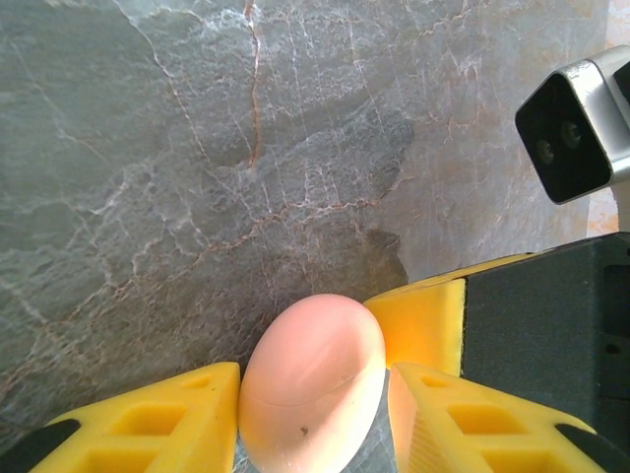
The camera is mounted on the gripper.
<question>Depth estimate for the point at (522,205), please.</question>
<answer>about 10.2in</answer>
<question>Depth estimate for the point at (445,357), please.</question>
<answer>about 3.9in</answer>
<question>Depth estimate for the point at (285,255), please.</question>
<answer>about 4.2in</answer>
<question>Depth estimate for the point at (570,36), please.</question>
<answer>about 12.0in</answer>
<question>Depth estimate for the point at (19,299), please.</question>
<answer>about 2.5in</answer>
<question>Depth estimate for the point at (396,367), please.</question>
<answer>about 3.3in</answer>
